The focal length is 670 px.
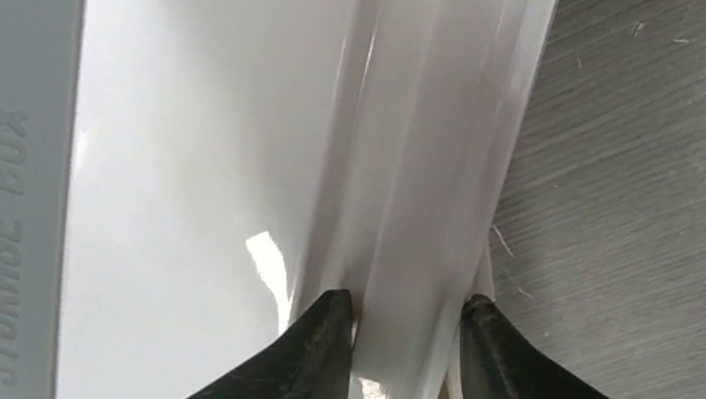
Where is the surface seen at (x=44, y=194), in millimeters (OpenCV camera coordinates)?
(-70, -1, 159)

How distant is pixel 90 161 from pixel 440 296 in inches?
3.27

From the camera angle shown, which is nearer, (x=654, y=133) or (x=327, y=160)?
(x=327, y=160)

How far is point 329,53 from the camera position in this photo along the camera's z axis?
0.146 m

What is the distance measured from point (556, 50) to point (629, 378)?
0.150 meters

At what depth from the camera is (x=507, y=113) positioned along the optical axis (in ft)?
0.421

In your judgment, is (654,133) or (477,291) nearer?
(477,291)

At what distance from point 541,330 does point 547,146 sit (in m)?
0.085

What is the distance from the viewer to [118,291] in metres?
0.160

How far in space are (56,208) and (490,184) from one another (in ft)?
0.322

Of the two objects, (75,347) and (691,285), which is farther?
(691,285)

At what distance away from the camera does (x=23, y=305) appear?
0.548ft

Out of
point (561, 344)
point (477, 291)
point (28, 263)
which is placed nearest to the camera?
point (477, 291)

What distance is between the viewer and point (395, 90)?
0.449 feet

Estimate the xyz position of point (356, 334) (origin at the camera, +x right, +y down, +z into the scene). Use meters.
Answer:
(0.001, 0.029, 0.144)

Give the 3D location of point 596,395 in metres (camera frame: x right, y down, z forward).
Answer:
(0.032, 0.025, 0.083)

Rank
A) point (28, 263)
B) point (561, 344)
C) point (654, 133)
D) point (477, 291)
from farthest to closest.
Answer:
point (561, 344), point (654, 133), point (28, 263), point (477, 291)

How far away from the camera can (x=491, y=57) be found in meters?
0.126

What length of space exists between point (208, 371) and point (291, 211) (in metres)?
0.046

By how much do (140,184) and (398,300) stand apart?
0.063 metres

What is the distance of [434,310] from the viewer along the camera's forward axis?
14.0 centimetres

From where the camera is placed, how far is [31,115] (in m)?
0.155

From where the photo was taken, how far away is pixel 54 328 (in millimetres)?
167
